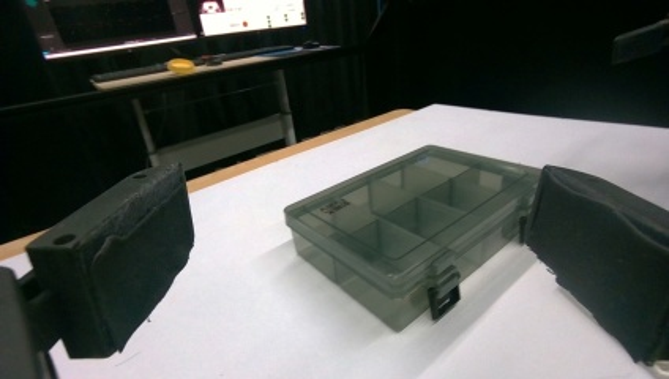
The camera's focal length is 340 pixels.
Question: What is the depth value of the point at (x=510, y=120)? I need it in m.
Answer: 0.611 metres

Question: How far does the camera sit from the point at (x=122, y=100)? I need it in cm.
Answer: 110.8 centimetres

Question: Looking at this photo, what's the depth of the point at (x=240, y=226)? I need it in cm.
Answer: 36.8 centimetres

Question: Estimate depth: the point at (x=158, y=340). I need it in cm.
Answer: 23.8 centimetres

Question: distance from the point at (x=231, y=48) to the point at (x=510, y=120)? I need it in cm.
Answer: 147.5 centimetres

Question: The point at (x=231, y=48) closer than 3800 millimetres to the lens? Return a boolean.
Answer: true

